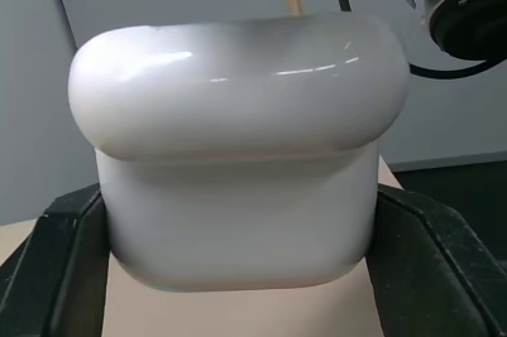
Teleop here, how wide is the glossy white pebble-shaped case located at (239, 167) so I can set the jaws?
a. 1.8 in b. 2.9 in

a

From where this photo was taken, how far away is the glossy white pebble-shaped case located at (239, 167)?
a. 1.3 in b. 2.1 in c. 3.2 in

c

